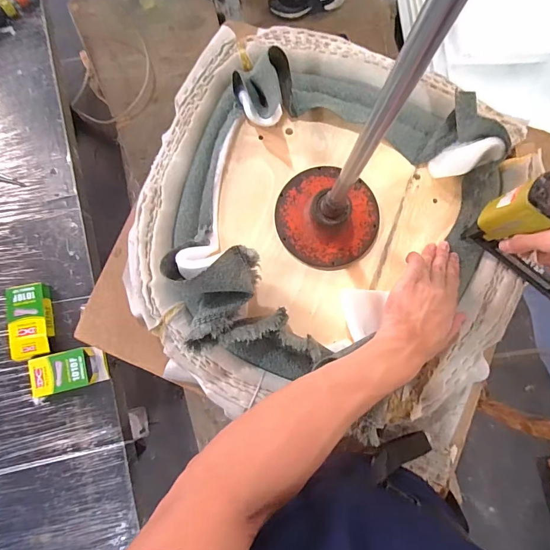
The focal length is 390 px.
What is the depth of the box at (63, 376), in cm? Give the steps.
Opposite edges: (29, 381), (106, 359)
True span ≈ 16.3 cm
Span in the image = sqrt((106 - 29)^2 + (381 - 359)^2) = 80 px
Distance = focal length * true span / span in the image = 390 * 16.3 / 80 = 79.5 cm
